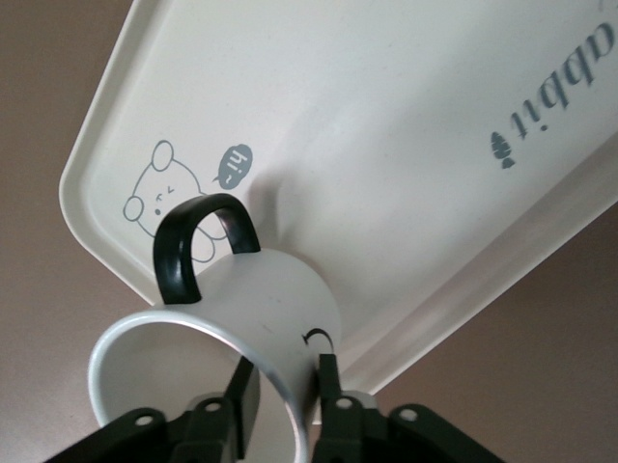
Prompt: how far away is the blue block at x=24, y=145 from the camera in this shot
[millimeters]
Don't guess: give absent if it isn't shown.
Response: absent

